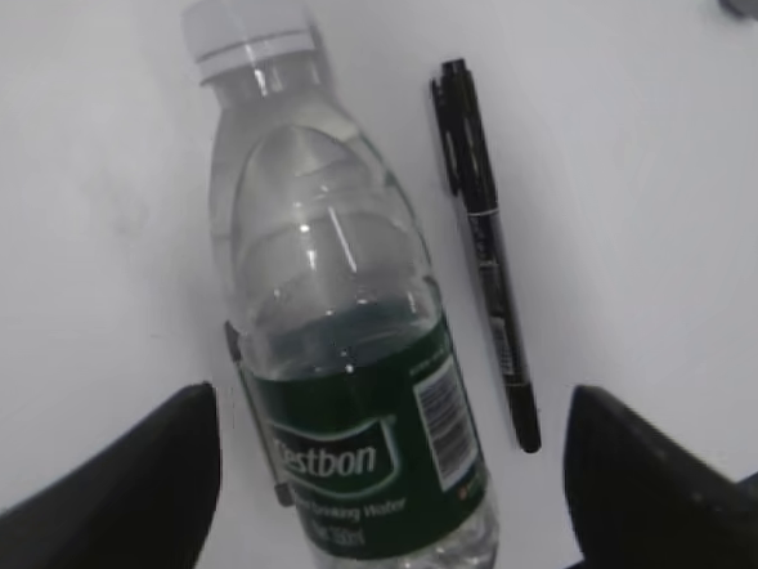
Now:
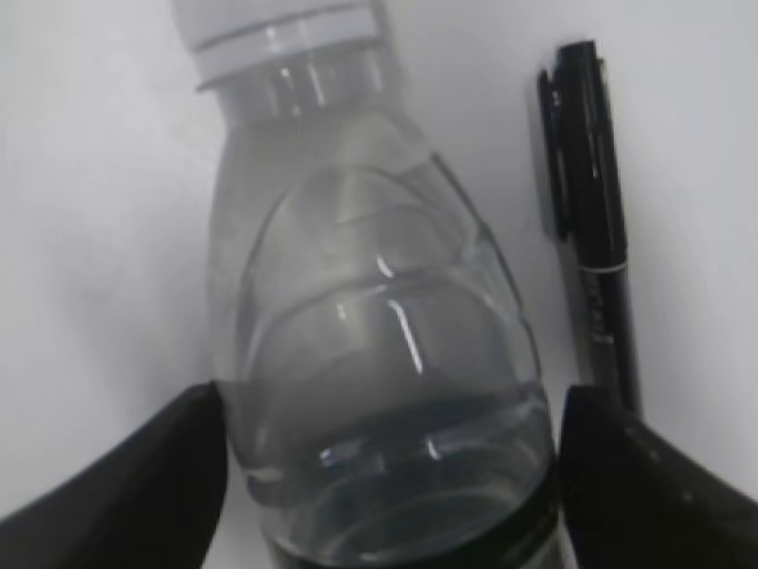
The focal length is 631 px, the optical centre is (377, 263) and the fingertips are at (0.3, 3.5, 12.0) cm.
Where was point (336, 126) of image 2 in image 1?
[290, 103]
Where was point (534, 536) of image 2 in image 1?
[430, 363]
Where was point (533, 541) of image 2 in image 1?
[430, 366]
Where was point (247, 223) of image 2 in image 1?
[234, 161]
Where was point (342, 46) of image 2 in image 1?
[293, 55]
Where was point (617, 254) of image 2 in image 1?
[490, 202]
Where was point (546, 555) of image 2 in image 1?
[440, 377]
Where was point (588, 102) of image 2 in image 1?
[462, 98]
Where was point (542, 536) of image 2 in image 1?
[436, 364]
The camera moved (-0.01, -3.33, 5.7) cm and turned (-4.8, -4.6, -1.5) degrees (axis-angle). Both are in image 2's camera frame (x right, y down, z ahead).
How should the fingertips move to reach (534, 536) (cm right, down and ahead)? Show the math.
Match in image 1: (430, 363)
Lens distortion: small
With the camera's turn undone = (430, 363) rotated by (4.8, 4.6, 1.5) degrees = (479, 312)
Shift in y = 312 − 536 = -224 px
Pixels from centre = 312 − 263 = 49 px
Depth = (focal length × move down − pixels from centre × move ahead) ÷ shift = (631 × (-3.33) − 49 × 5.7) ÷ (-224) = (-2101.23 − 279.3) ÷ (-224) = -2380.53 ÷ (-224) = 10.6 cm
Right of the camera = (x − centre x) × depth ÷ focal length = (534 − 377) × 10.6 ÷ 631 = 2.6 cm
Down from the camera = (y − centre y) × depth ÷ focal length = (536 − 263) × 10.6 ÷ 631 = 4.6 cm
From the fingertips = (right, down, depth) − fingertips = (2.6, 4.6, 10.6) − (0.3, 3.5, 12.0) = (2.3, 1.1, -1.4) cm
Would the fingertips close on that exact spot? maybe
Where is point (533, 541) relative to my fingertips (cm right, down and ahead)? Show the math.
Match in image 1: (430, 366)
Lens distortion: small
With the camera's turn undone = (430, 366) rotated by (4.8, 4.6, 1.5) degrees = (479, 315)
Shift in y = 315 − 541 = -226 px
Pixels from centre = 315 − 263 = 52 px
Depth = (focal length × move down − pixels from centre × move ahead) ÷ shift = (631 × (-3.33) − 52 × 5.7) ÷ (-226) = (-2101.23 − 296.4) ÷ (-226) = -2397.63 ÷ (-226) = 10.6 cm
Right of the camera = (x − centre x) × depth ÷ focal length = (533 − 377) × 10.6 ÷ 631 = 2.6 cm
Down from the camera = (y − centre y) × depth ÷ focal length = (541 − 263) × 10.6 ÷ 631 = 4.7 cm
From the fingertips = (right, down, depth) − fingertips = (2.6, 4.7, 10.6) − (0.3, 3.5, 12.0) = (2.3, 1.2, -1.4) cm
Would the fingertips close on that exact spot? maybe
